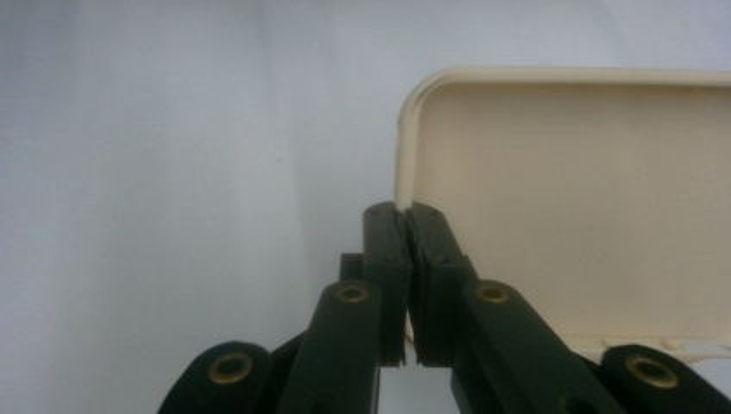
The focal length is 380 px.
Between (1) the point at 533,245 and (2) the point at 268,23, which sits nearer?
(1) the point at 533,245

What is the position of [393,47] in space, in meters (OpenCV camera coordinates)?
(0.018, -0.096, 0.225)

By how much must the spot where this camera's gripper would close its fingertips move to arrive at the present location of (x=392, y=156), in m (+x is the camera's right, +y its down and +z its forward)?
(0.006, -0.033, 0.085)

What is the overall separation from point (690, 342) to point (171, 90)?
247mm

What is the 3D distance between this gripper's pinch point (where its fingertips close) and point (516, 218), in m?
0.037

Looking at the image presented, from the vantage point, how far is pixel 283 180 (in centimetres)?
18.6

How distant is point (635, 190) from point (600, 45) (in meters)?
0.181

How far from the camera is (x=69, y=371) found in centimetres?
14.7

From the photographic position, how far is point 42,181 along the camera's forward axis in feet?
0.563

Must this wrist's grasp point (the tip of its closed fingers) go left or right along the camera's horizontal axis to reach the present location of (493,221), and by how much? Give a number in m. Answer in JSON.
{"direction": "right", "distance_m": 0.030}

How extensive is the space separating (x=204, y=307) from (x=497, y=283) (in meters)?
0.132

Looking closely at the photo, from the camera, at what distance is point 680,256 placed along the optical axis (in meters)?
0.123

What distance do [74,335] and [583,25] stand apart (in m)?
0.336

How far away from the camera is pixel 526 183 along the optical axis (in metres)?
0.112

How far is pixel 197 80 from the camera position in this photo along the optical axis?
0.200 m

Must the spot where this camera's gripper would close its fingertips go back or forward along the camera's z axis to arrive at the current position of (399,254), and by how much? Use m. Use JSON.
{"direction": "back", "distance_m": 0.033}

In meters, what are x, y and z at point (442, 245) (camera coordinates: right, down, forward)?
(0.017, 0.008, 0.080)

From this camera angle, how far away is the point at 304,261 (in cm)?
17.2

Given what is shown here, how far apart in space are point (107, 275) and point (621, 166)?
200 millimetres

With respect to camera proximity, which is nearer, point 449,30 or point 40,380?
point 40,380

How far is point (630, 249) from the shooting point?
0.120m

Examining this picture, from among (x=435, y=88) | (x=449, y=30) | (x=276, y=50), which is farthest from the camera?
(x=449, y=30)

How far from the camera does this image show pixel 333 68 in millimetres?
214

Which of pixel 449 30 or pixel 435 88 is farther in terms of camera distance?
pixel 449 30

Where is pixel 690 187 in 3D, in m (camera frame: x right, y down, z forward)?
(0.104, -0.006, 0.119)

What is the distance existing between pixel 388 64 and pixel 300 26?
0.057m

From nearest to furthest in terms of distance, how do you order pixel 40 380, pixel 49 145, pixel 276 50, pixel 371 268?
pixel 371 268, pixel 40 380, pixel 49 145, pixel 276 50
